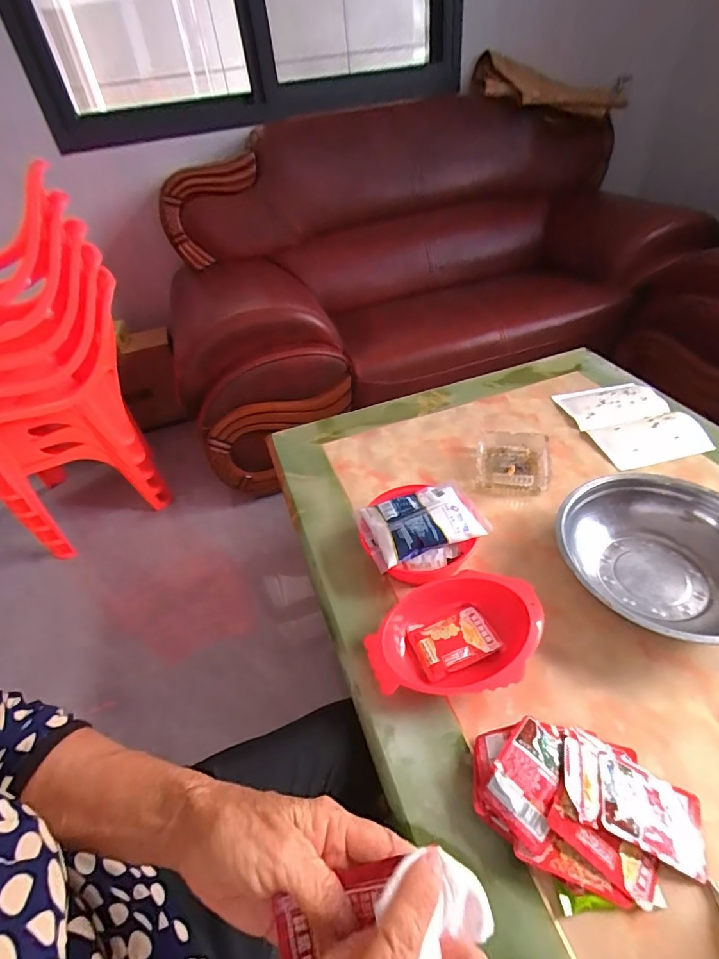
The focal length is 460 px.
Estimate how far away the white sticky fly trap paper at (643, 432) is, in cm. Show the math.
Edges: (551, 398), (714, 448)
Real size: about 32.3 cm
Apparent size = sqrt((714 - 551)^2 + (448 - 398)^2) = 170 px
Distance from the camera = focal length * real size / apparent size = 460 * 32.3 / 170 = 87.4 cm
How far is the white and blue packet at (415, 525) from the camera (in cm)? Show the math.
Edges: (358, 529), (488, 529)
Real size: about 18.6 cm
Apparent size = 488 - 358 = 130 px
Distance from the camera = focal length * real size / apparent size = 460 * 18.6 / 130 = 65.8 cm
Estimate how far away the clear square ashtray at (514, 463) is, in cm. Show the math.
Edges: (477, 464), (550, 464)
Real size: about 12.7 cm
Apparent size = 550 - 477 = 73 px
Distance from the camera = focal length * real size / apparent size = 460 * 12.7 / 73 = 80.0 cm
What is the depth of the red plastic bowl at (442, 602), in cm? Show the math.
Edges: (365, 638), (541, 638)
Real size: about 21.5 cm
Apparent size = 541 - 365 = 176 px
Distance from the camera = focal length * real size / apparent size = 460 * 21.5 / 176 = 56.2 cm
